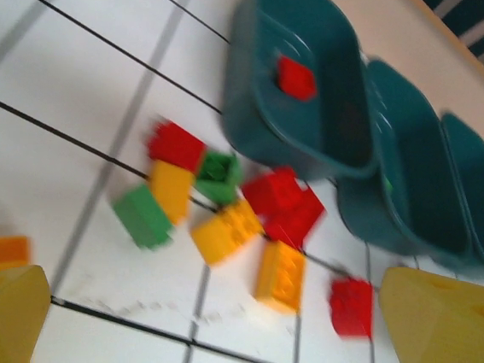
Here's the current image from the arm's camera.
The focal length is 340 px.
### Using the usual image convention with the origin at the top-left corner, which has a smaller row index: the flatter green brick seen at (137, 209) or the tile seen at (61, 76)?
the tile

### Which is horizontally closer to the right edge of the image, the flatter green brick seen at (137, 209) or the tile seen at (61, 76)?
the flatter green brick

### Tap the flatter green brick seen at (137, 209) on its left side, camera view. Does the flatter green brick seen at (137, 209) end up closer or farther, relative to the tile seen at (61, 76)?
farther

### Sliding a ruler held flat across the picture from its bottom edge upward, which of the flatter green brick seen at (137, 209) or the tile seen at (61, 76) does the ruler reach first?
the flatter green brick

